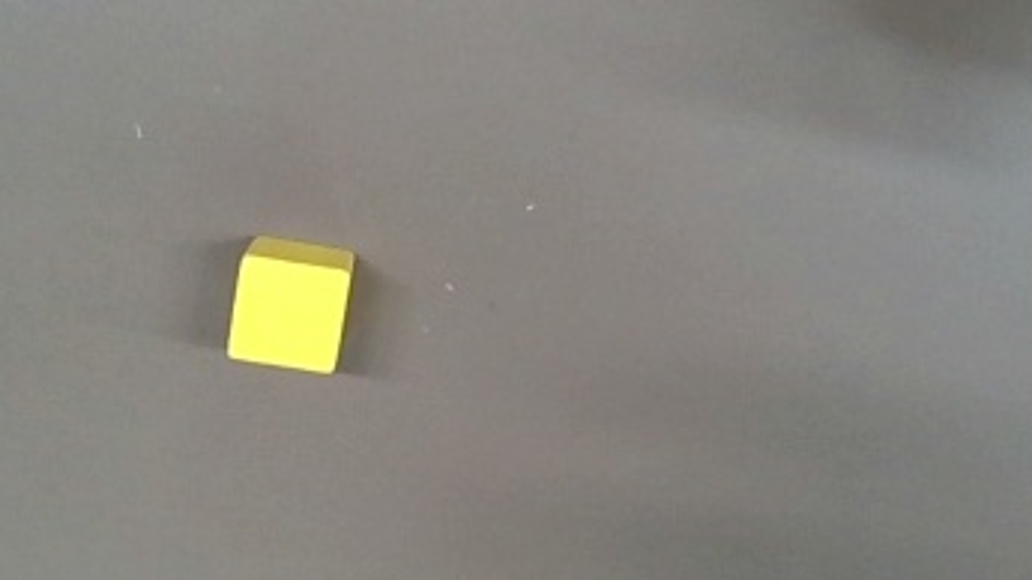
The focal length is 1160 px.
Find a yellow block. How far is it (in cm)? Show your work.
Pixel: (294, 285)
Edges: (280, 367), (300, 243)
Size in pixels = sqrt((300 - 280)^2 + (367 - 243)^2) = 126 px
Physical size: about 5.9 cm
Depth = focal length * physical size / size in pixels = 1160 * 5.9 / 126 = 54.3 cm
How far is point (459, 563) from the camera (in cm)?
60.5
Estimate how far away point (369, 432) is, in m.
0.591
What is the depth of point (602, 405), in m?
0.590
